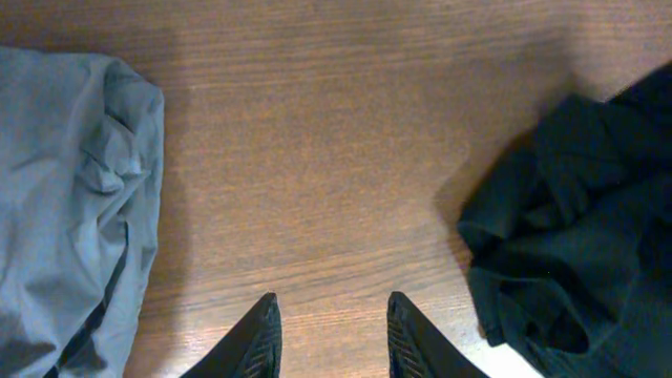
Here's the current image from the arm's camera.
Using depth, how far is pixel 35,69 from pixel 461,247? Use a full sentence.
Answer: In the real scene, pixel 35,69 and pixel 461,247 are separated by 12.4 inches, point to point.
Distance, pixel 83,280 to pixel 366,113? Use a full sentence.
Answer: The vector from pixel 83,280 to pixel 366,113 has a length of 8.5 inches.
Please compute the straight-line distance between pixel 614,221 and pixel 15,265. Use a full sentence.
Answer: The estimated distance from pixel 15,265 to pixel 614,221 is 13.7 inches.
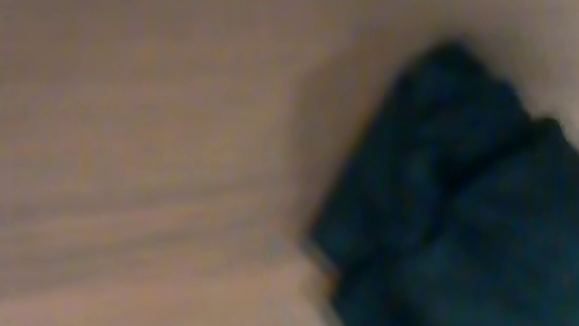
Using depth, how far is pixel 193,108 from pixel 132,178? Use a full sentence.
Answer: In the real scene, pixel 193,108 and pixel 132,178 are separated by 1.9 inches, point to point.
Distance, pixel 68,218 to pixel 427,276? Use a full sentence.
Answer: The vector from pixel 68,218 to pixel 427,276 has a length of 7.2 inches.
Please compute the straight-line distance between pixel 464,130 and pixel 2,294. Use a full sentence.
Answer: The estimated distance from pixel 2,294 to pixel 464,130 is 9.6 inches.
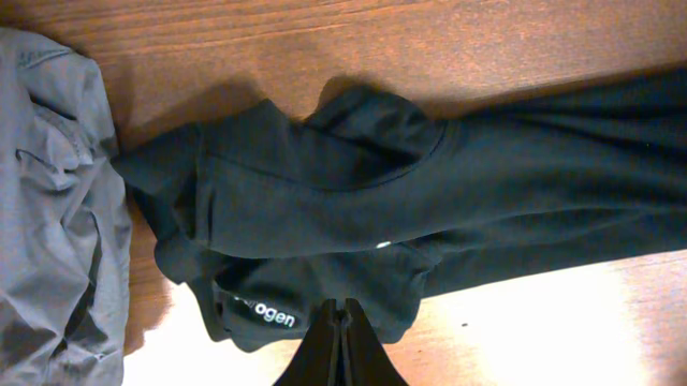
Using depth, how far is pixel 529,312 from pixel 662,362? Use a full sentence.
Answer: In the real scene, pixel 529,312 and pixel 662,362 are separated by 6.7 inches, point to point.
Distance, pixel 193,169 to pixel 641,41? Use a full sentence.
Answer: The vector from pixel 193,169 to pixel 641,41 has a length of 12.7 inches.
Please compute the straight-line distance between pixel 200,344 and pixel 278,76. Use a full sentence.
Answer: The estimated distance from pixel 278,76 to pixel 200,344 is 9.3 inches.
